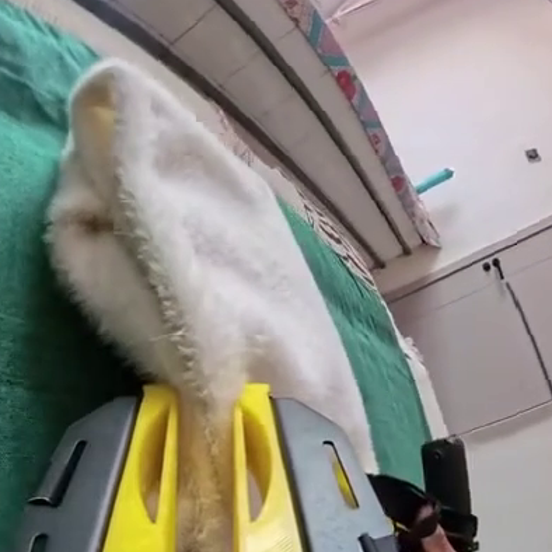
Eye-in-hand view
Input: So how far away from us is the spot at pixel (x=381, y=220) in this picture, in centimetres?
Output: 265.9 cm
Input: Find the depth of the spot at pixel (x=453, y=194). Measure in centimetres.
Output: 311.9 cm
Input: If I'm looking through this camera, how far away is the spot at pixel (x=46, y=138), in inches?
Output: 13.2 in
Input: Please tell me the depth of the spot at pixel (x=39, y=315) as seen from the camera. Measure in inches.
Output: 8.5 in
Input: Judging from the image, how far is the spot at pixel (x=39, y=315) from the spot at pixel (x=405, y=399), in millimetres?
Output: 1058 mm
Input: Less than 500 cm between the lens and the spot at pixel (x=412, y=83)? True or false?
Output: True
